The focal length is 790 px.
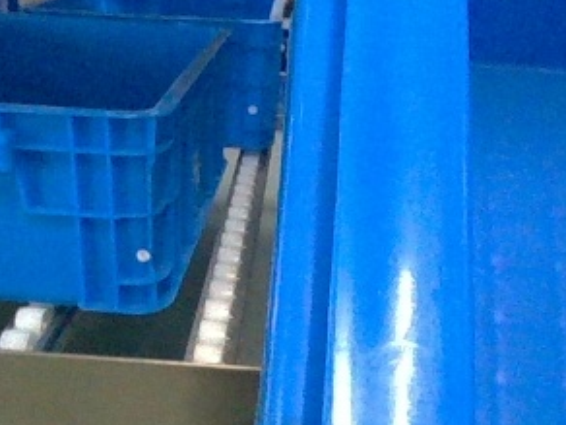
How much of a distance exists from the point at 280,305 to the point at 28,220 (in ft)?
1.804

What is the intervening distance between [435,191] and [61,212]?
1.789 ft

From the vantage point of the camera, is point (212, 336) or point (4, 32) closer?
point (212, 336)

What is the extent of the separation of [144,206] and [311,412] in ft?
1.738

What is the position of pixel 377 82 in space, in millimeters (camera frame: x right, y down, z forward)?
(11, -16, 98)

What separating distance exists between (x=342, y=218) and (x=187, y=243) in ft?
2.114

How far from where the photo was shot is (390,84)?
98mm

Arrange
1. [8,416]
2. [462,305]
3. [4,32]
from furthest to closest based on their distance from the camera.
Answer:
1. [4,32]
2. [8,416]
3. [462,305]

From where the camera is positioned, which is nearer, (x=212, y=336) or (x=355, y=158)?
(x=355, y=158)

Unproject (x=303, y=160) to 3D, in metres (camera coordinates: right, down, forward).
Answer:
(0.003, -0.007, 0.109)

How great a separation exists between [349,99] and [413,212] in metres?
0.018

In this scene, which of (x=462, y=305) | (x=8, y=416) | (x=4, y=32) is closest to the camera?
(x=462, y=305)

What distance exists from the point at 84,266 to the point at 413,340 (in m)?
0.569

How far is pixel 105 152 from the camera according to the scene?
0.582m

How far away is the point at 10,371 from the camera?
1.826ft

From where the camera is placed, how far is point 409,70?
99mm

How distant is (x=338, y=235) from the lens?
3.51 inches

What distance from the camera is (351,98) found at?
3.85 inches

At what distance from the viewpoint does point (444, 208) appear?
0.089 meters

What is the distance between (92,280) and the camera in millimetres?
627

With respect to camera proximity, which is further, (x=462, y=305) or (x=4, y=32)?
(x=4, y=32)

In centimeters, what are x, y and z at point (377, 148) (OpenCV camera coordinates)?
(1.1, -0.7, 9.3)

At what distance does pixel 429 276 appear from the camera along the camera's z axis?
0.277 feet
